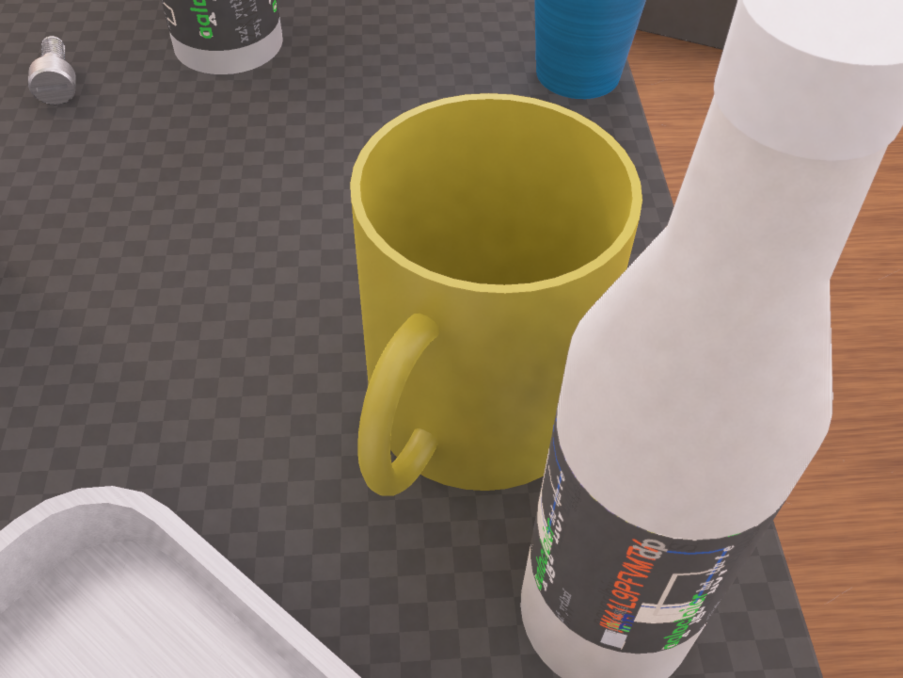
Input: Measure how far the mug at (485, 226) and the bottle at (712, 347) are from each other. I need it in cm. Digits only.
Output: 19.3
Input: What distance separates the bottle at (712, 347) from the camera? I need it in cm. Digits only.
Output: 17.2
Input: Given the mug at (485, 226) and the bolt at (52, 74), return the one farther from the camera.
Output: bolt
Input: In terms of distance from the camera, by what margin does the spot at (896, 421) exceed the spot at (768, 203)? I need it in cm. Digits only.
Output: 119.3
Input: What's the camera's distance to the spot at (657, 191)? I need it in cm. Digits only.
Output: 44.8
Input: What's the camera depth reading for the spot at (785, 380)? I need it in cm. Digits only.
Output: 17.6
Input: Compute the depth of the spot at (474, 348) in camera coordinates. I need it in cm. Digits only.
Output: 27.5
